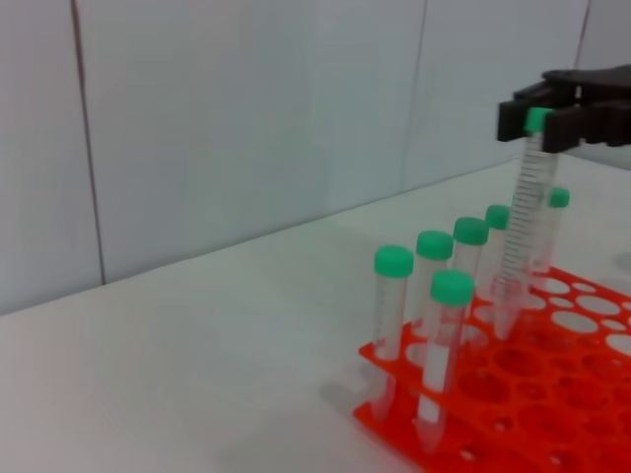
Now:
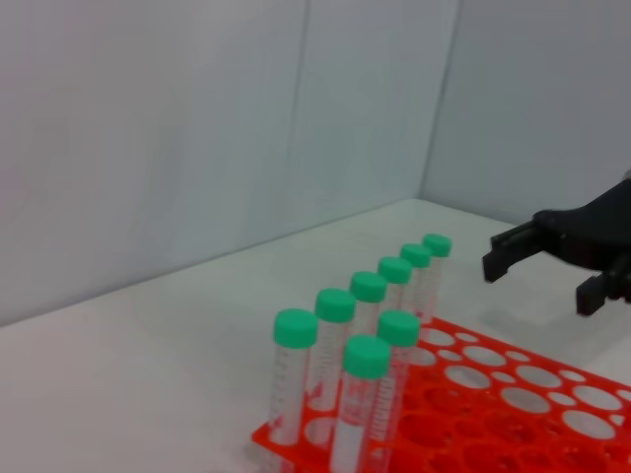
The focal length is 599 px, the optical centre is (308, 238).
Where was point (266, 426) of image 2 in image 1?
[371, 344]
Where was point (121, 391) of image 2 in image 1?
[260, 315]
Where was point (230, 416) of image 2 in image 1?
[348, 341]
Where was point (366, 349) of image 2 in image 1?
[452, 280]
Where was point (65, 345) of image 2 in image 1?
[218, 277]
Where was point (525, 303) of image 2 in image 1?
out of view
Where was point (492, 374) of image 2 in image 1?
[600, 320]
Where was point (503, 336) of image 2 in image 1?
out of view
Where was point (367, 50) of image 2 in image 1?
out of view
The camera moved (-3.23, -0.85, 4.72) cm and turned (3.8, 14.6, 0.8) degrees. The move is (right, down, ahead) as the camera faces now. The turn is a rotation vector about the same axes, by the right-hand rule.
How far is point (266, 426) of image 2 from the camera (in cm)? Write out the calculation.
Same point in image 1: (371, 344)
Lens distortion: small
Without the rotation = (371, 344) rotated by (-3.8, -14.6, -0.8) degrees = (219, 387)
Parallax in x = 219 - 266 = -47 px
Pixels from centre = 219 - 308 = -89 px
Depth = (focal length * move right - pixels from centre * move ahead) / parallax = (599 * (-3.23) - (-89) * 4.72) / (-47) = (-1934.77 - (-420.08)) / (-47) = -1514.69 / (-47) = 32.2 cm
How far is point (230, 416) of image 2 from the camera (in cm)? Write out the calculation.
Same point in image 1: (348, 341)
Lens distortion: small
Without the rotation = (348, 341) rotated by (-3.8, -14.6, -0.8) degrees = (195, 385)
Parallax in x = 195 - 230 = -35 px
Pixels from centre = 195 - 308 = -113 px
Depth = (focal length * move right - pixels from centre * move ahead) / parallax = (599 * (-3.23) - (-113) * 4.72) / (-35) = (-1934.77 - (-533.36)) / (-35) = -1401.41 / (-35) = 40.0 cm
